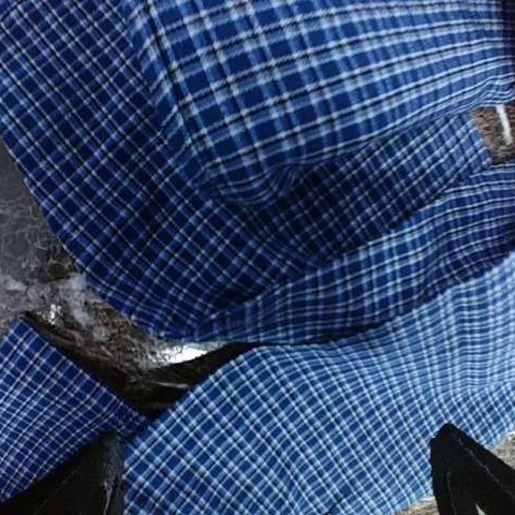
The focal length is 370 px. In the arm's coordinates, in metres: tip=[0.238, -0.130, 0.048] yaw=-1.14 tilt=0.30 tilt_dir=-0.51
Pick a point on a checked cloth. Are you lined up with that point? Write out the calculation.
Checked cloth: at (322, 215)
Going straight down, the gripper lands at: (254, 392)
Offset right in the image ≈ 0.026 m
Offset up in the image ≈ 0.059 m
Image right, in the arm's axes = (cos(yaw), sin(yaw)) = (cos(-1.14), sin(-1.14)) = (0.418, -0.909)
Image up, in the arm's axes = (-sin(yaw), cos(yaw)) = (0.909, 0.418)
Move = offset right × image right + offset up × image up = 0.026 × (0.418, -0.909) + 0.059 × (0.909, 0.418) = (0.064, 0.001) m
Target = tip + move = (0.238, -0.130) + (0.064, 0.001) = (0.302, -0.129) m
Distance to move = √(0.064² + 0.001²) = 0.064 m
Lined up (within 0.02 m)? 0.064 ≥ 0.02, so no
